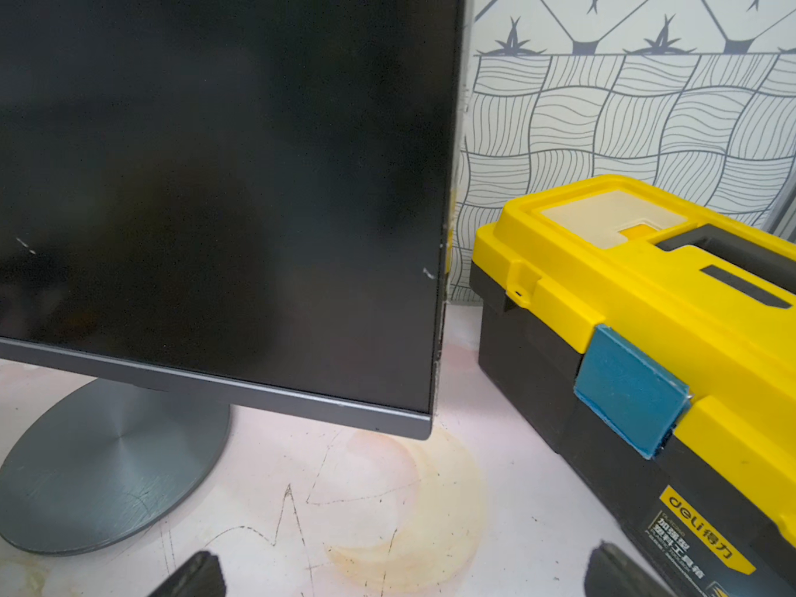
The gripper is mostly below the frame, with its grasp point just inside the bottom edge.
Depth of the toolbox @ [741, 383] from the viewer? Approximately 7.7 inches
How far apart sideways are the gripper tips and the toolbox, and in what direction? Right 6.6 inches
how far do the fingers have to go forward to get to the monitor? Approximately 3.2 inches
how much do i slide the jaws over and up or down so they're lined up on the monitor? Left 3.5 inches and up 2.8 inches
